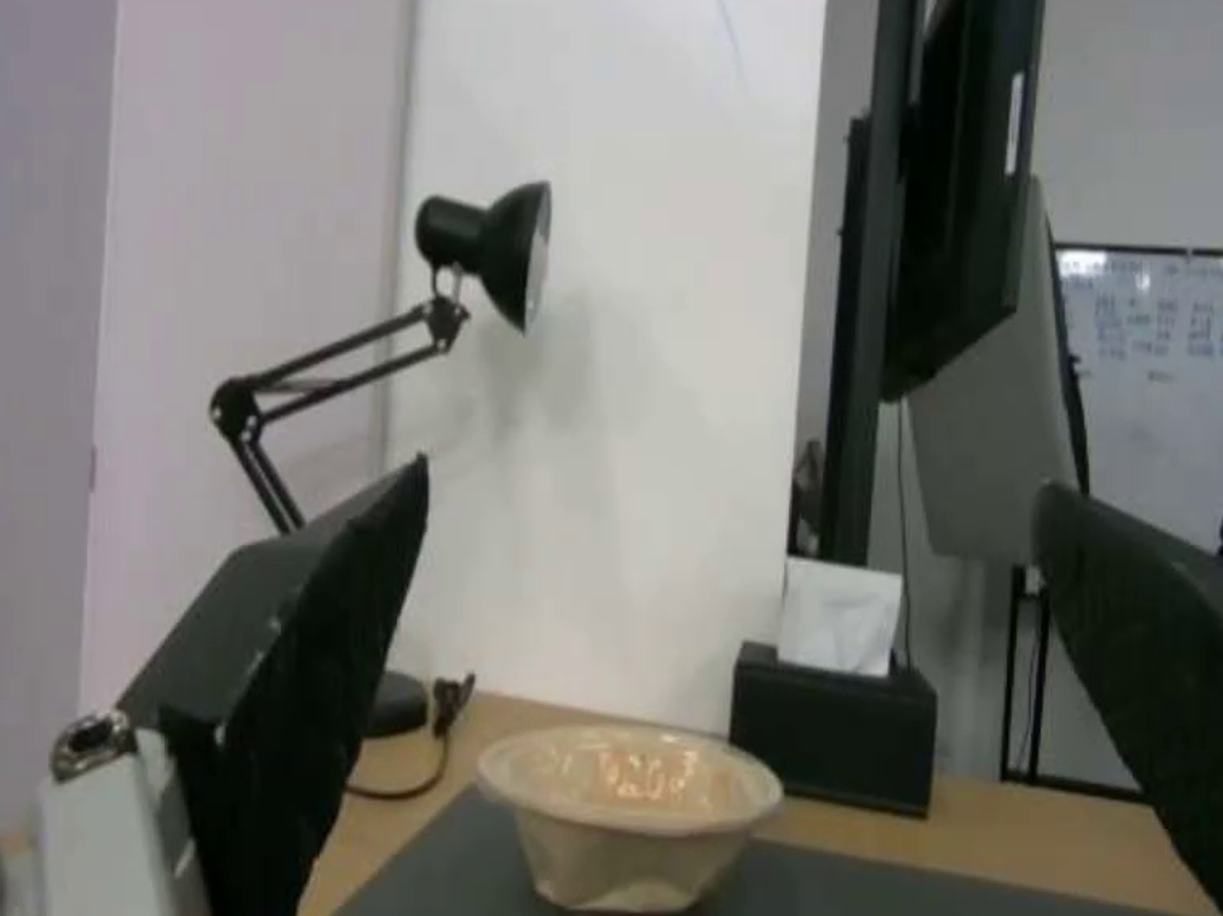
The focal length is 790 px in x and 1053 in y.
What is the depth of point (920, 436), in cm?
213.2
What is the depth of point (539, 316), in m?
0.990
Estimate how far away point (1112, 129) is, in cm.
281.5
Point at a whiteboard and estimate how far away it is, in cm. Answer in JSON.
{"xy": [1154, 315], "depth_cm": 263.8}
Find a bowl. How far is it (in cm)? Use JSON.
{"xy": [638, 831], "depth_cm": 48.5}
